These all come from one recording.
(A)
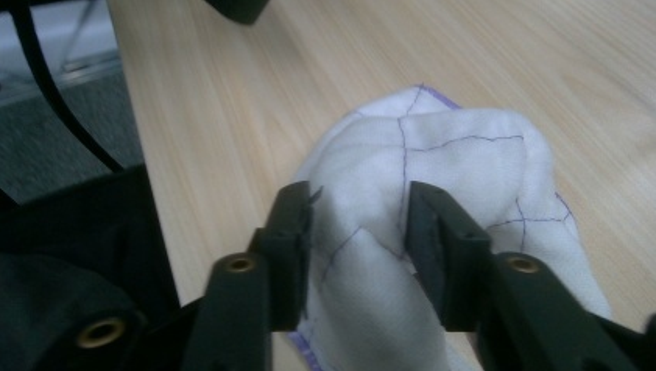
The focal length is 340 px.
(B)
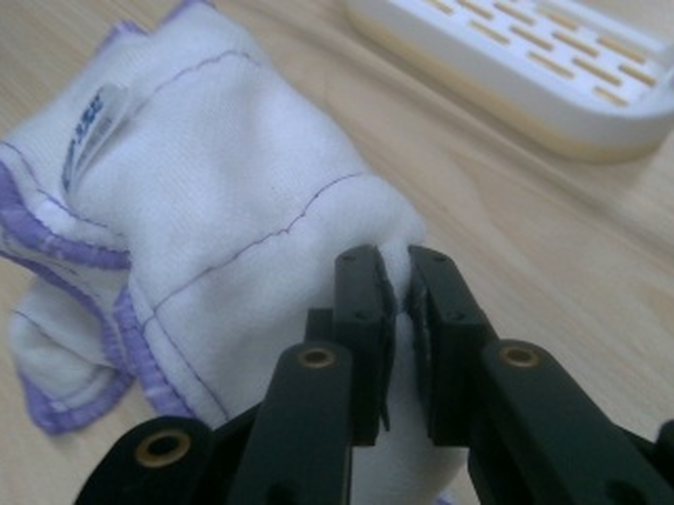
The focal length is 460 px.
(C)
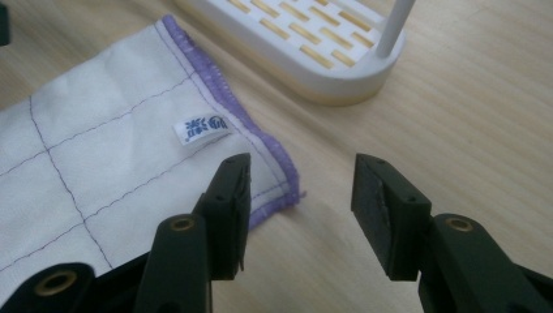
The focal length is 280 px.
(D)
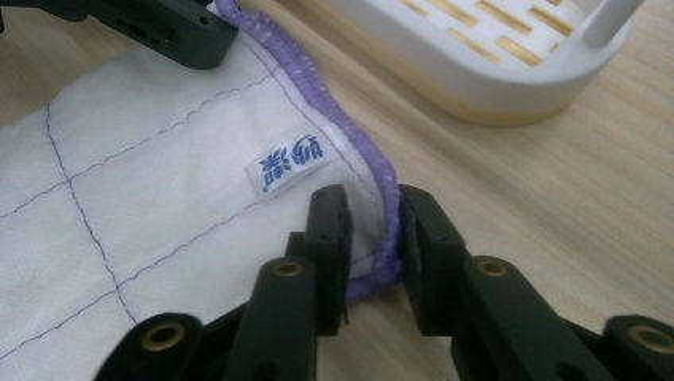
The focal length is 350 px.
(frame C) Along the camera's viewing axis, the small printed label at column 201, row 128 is 15 centimetres out.
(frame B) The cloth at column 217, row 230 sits 9 centimetres from the camera.
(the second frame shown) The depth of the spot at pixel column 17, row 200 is 10 centimetres.
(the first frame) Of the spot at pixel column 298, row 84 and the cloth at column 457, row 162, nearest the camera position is the cloth at column 457, row 162.
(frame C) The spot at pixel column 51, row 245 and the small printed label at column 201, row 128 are 9 centimetres apart.
